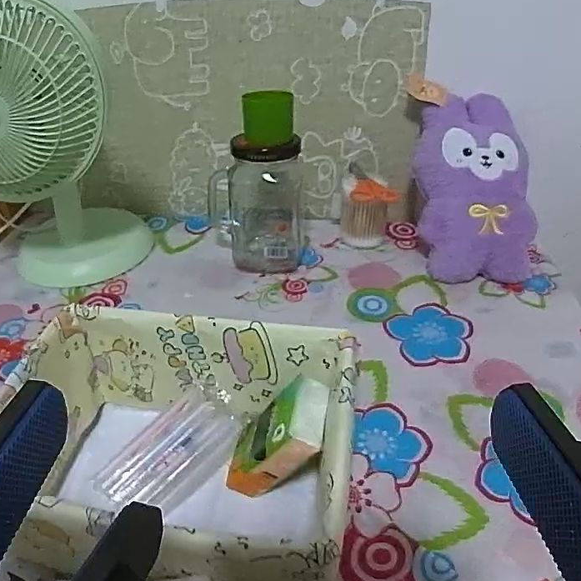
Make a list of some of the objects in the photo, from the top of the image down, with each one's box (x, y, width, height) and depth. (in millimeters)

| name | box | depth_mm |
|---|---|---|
| green plastic cup | [242, 90, 52, 56] | 484 |
| purple plush toy | [413, 94, 125, 189] | 517 |
| glass mason jar | [209, 136, 95, 137] | 511 |
| toothpick container | [339, 175, 49, 73] | 586 |
| orange green box | [227, 375, 102, 122] | 267 |

